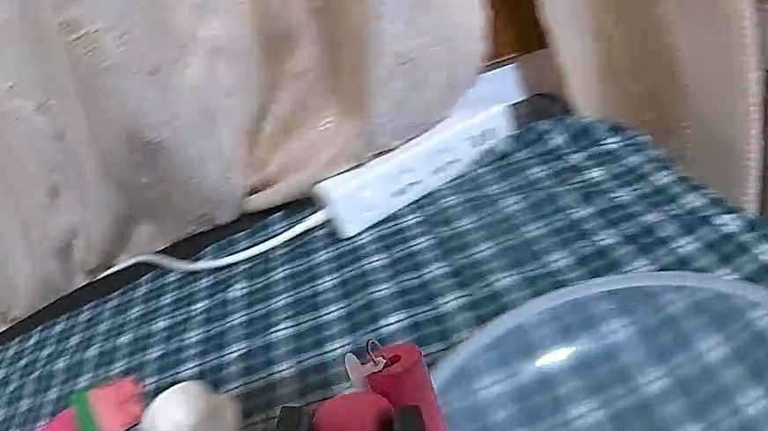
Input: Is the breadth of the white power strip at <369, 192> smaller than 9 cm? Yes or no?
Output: yes
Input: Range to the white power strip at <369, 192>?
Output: 0.434 m
